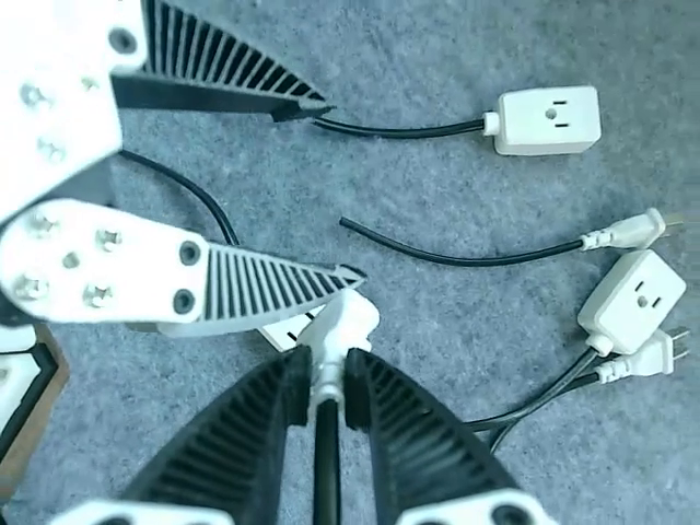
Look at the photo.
Need depth of the white plug seen at [341, 319] from the camera. Give it in millimeters. Number only. Answer: 131
Need depth of pixel [505, 321] from the camera. Give it in millimeters. Number only. Answer: 249
Need depth of pixel [216, 494] from the camera. Give it in millimeters. Number only. Answer: 79
Need depth of pixel [360, 389] from the camera. Give it in millimeters. Number only. Answer: 111
Need depth of pixel [284, 404] from the camera. Give it in millimeters. Number only. Answer: 104
Need depth of pixel [431, 408] from the camera. Give it in millimeters. Number only. Answer: 99
Would pixel [641, 447] be more than 490 mm from the camera in this shot? Reply YES or NO. Answer: NO.
Next, the distance between the white plug seen at [341, 319] and pixel [505, 321]. Give it in millimeters. Number only. Answer: 142
